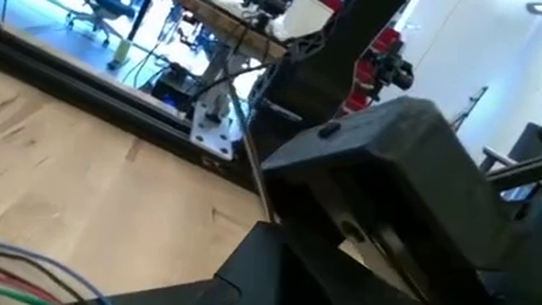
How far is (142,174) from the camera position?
39.5 cm

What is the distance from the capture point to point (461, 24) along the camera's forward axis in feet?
14.019

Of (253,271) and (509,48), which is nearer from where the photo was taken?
(253,271)

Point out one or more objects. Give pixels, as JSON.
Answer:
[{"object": "thin pale strand", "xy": [263, 196]}]

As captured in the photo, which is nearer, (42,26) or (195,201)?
(195,201)

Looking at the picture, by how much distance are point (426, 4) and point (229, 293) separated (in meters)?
4.642

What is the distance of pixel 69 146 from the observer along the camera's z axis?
1.206 feet

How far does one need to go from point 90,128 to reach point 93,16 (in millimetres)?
4076

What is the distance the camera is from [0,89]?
0.394 meters

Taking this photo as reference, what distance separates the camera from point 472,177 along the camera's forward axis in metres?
0.091

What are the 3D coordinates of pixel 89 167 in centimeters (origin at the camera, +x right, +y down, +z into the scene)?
(-14.5, 1.2, 35.4)

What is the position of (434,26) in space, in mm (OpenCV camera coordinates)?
(1493, -1160, 4292)

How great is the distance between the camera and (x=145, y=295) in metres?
0.241

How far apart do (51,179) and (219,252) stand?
0.134 meters

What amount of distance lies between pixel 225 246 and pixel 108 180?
10.6 centimetres

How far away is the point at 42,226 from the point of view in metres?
0.258

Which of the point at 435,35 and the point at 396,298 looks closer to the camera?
the point at 396,298

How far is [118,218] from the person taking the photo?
311 millimetres
